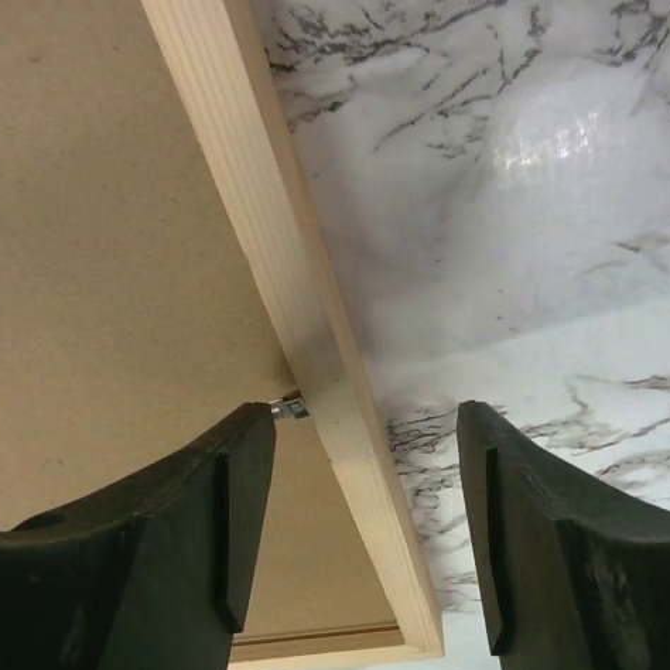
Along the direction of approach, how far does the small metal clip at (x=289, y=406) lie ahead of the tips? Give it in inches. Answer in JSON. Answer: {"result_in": 0.6}
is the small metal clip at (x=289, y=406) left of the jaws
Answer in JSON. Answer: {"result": true}
